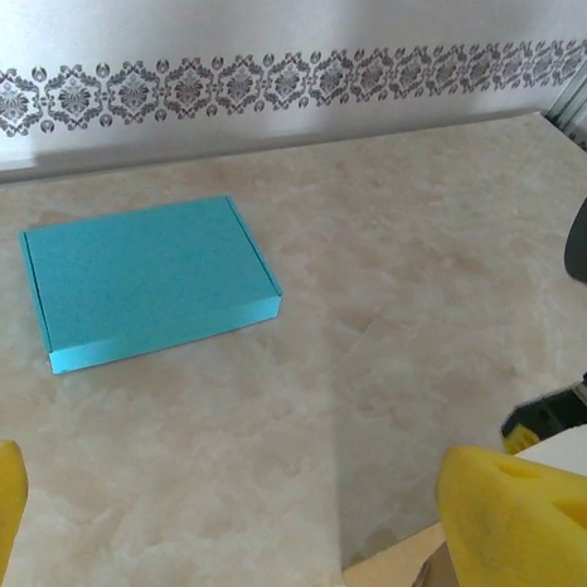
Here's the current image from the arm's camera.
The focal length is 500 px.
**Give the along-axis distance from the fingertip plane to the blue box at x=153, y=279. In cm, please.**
31.0cm ahead.

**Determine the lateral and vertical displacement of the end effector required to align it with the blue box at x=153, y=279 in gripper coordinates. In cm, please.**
It's 6.6cm left and 10.4cm down.

